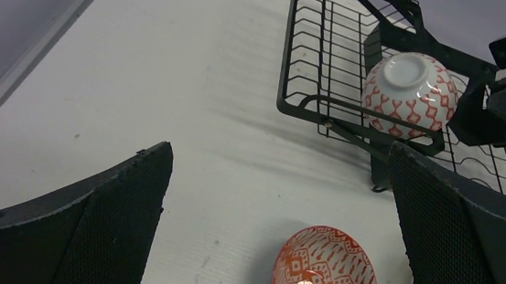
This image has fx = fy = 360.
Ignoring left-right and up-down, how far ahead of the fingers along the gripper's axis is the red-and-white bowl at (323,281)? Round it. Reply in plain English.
The gripper's remaining advance to be level with the red-and-white bowl at (323,281) is 0.03 m.
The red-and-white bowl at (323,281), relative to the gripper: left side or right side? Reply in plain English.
To reach the red-and-white bowl at (323,281), the hand has to go right.
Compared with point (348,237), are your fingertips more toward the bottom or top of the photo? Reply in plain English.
The fingertips are closer to the top edge than point (348,237).
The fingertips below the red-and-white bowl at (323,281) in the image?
No.
